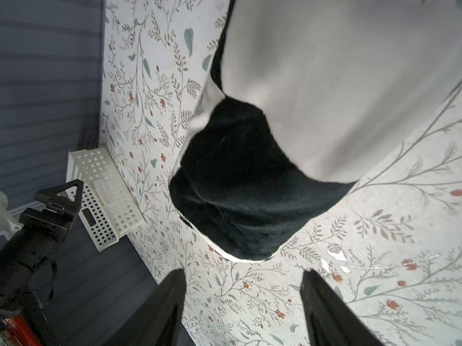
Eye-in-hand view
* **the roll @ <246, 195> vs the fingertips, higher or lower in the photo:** higher
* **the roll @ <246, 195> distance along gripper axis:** 0.071 m
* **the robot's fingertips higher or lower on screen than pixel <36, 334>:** higher
